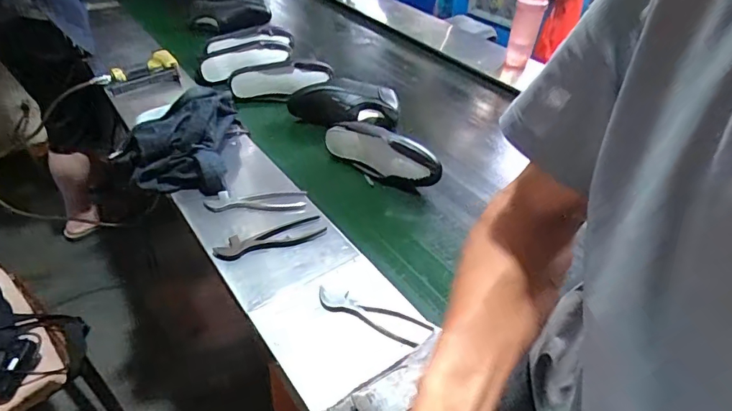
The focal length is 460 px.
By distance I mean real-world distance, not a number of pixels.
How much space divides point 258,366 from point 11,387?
0.66 m

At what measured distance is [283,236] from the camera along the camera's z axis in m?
0.85

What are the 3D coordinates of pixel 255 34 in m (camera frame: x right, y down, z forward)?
(-0.344, -0.533, 1.436)

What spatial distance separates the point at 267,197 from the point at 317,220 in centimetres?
12.1

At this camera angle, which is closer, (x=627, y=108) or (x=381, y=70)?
(x=627, y=108)

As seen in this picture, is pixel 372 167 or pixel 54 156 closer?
pixel 372 167

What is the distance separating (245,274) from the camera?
775 millimetres

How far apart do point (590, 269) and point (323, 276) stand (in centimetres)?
54.1

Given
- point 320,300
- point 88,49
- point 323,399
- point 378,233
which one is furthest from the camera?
point 88,49

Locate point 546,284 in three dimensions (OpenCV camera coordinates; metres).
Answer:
(0.151, 0.066, 0.385)

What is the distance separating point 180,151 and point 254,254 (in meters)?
0.30

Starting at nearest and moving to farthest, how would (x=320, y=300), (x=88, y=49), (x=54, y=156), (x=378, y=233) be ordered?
(x=320, y=300)
(x=378, y=233)
(x=88, y=49)
(x=54, y=156)

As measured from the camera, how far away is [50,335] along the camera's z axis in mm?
1022

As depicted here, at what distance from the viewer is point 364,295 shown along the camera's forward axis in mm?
748

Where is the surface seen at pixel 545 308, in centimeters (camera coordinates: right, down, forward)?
(14.6, 8.4, 37.4)

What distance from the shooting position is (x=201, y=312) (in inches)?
58.95

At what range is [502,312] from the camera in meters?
0.35

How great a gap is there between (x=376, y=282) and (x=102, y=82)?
102.1cm

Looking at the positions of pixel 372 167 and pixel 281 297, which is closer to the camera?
pixel 281 297

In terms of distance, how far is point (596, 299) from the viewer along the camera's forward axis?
281mm

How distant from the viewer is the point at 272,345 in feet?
2.27

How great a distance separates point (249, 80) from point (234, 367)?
856 mm

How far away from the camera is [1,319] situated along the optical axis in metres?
0.95
